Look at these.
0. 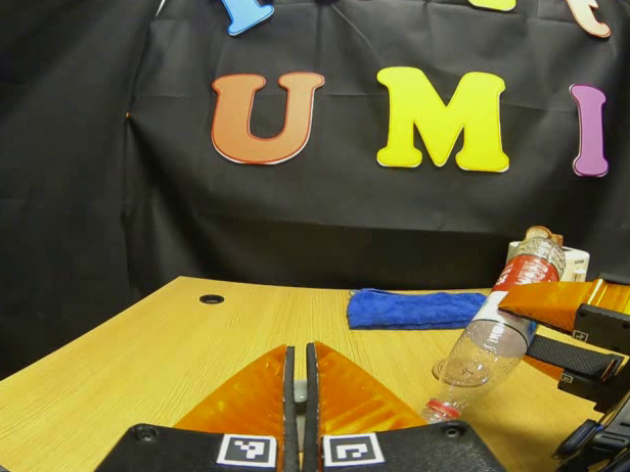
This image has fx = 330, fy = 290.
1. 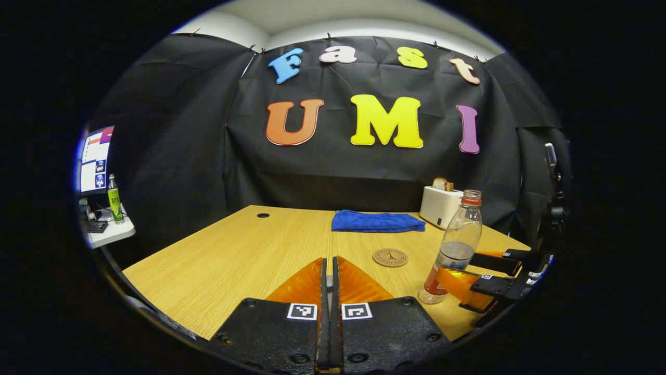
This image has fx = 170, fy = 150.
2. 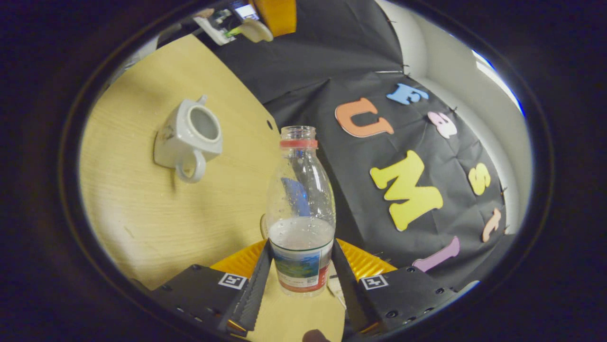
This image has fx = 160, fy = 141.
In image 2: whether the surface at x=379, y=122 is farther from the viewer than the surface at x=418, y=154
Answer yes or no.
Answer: Yes
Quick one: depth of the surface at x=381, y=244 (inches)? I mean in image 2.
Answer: About 22.0 in
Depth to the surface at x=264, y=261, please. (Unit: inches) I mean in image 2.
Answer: About 3.9 in
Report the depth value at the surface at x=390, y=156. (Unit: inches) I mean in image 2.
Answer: About 28.1 in
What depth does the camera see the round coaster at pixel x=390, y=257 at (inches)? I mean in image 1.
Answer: About 14.0 in
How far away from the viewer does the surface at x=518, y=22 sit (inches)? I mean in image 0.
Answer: About 25.3 in
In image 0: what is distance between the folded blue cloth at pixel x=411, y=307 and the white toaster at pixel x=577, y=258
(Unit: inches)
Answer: About 14.4 in
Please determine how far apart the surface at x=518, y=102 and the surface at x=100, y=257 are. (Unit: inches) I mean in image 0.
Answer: About 47.7 in
